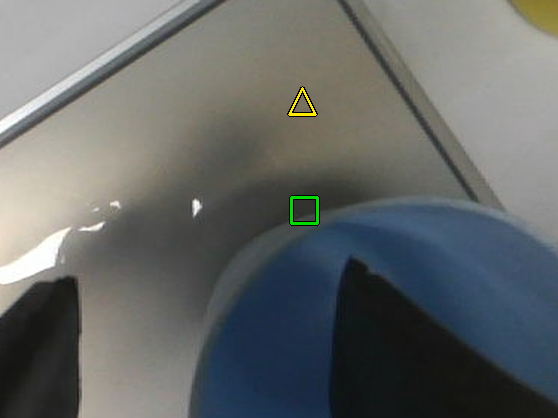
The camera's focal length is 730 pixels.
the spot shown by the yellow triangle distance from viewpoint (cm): 20.3
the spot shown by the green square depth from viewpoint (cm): 20.8
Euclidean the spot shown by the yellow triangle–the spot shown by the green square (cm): 3.1
